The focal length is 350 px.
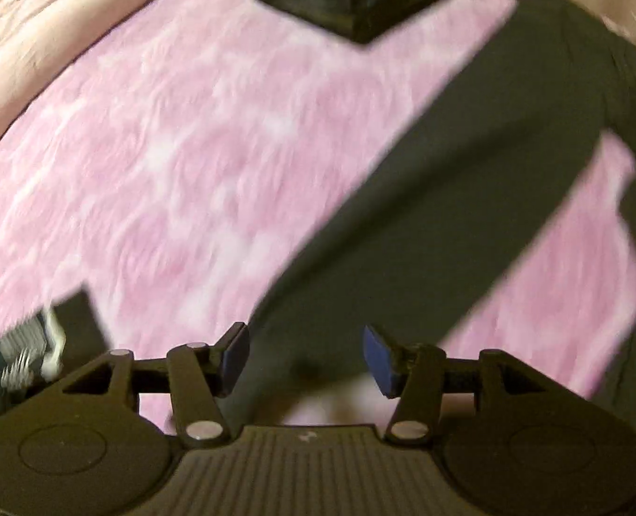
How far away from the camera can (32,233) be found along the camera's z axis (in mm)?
361

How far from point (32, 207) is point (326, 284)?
448mm

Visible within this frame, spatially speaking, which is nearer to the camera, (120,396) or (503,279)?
(120,396)

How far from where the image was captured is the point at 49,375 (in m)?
0.269

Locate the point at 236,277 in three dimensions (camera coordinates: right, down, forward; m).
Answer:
(-0.069, 0.017, 0.290)

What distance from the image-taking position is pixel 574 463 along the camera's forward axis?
0.041 m

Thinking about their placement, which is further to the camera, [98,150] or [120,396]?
[98,150]

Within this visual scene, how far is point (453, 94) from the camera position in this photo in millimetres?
311

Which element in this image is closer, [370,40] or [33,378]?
[33,378]

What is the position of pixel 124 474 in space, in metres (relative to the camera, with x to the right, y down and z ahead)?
(-0.032, 0.037, 0.043)

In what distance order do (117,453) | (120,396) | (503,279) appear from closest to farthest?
(117,453) → (120,396) → (503,279)

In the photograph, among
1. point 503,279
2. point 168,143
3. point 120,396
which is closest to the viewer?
point 120,396

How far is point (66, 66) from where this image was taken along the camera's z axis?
1.611 feet

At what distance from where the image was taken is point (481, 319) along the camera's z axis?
0.808 ft

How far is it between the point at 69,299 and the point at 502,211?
1.464ft

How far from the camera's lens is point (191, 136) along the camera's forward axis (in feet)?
1.154

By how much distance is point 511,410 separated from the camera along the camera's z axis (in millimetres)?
61

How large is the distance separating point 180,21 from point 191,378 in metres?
0.605

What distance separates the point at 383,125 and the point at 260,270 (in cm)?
18.0

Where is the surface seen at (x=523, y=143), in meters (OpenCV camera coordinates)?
(0.197, -0.108, 0.277)

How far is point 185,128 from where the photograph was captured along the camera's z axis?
1.175 ft

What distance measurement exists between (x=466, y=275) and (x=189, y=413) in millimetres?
242

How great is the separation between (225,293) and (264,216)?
0.076 metres
